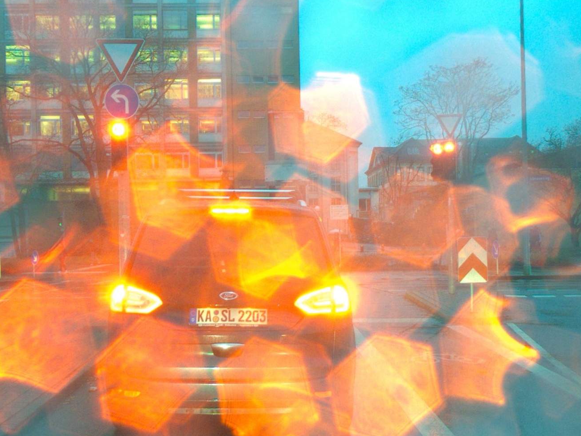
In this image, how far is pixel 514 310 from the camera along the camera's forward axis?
40.3 feet

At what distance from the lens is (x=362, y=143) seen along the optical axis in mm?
15874

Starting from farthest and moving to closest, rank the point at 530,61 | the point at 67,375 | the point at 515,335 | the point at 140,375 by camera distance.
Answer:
the point at 530,61, the point at 515,335, the point at 67,375, the point at 140,375

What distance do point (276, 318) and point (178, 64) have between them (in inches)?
347

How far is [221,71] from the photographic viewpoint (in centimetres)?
1285

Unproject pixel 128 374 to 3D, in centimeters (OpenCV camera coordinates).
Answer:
(-105, 97, 466)

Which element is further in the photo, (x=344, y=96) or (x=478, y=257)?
(x=344, y=96)

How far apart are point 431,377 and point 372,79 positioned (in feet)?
21.2

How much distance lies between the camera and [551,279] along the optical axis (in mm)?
12184

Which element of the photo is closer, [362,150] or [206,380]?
[206,380]

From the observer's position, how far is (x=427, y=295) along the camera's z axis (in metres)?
12.6

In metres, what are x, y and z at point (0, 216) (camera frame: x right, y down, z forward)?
(-11.52, -0.04, 28.53)

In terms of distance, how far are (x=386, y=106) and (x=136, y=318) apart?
11.9 metres

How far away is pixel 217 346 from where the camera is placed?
4.64 meters

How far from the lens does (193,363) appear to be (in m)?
4.60

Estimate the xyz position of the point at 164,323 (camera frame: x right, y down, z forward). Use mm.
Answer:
(-816, 648, 4627)

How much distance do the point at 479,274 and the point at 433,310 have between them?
3.20 feet

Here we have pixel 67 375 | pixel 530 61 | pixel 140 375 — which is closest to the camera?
pixel 140 375

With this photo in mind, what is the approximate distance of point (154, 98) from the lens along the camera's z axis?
1262cm

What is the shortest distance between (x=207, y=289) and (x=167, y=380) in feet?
1.98

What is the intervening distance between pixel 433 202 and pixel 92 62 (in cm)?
635

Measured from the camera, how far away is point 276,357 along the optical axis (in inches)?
183

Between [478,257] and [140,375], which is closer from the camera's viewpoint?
[140,375]
